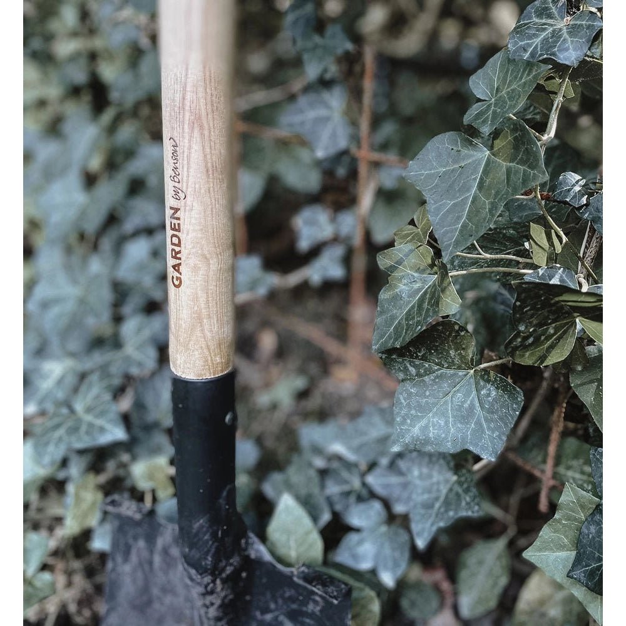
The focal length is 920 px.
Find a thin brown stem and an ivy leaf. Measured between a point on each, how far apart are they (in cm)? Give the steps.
Thin brown stem: at (363, 211), depth ≈ 76.1 cm
Ivy leaf: at (450, 395), depth ≈ 49.5 cm
Gap in the image plane ≈ 13.2 cm
Depth gap = 76.1 − 49.5 = 26.6 cm
Total distance = √(gap in the image plane² + depth gap²) = √(13.2² + 26.6²) = 29.7 cm
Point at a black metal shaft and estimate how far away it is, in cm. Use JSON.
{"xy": [205, 469], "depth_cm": 52.8}
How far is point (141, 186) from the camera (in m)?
0.861
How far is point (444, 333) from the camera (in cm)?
49.7
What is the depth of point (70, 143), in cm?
87.6
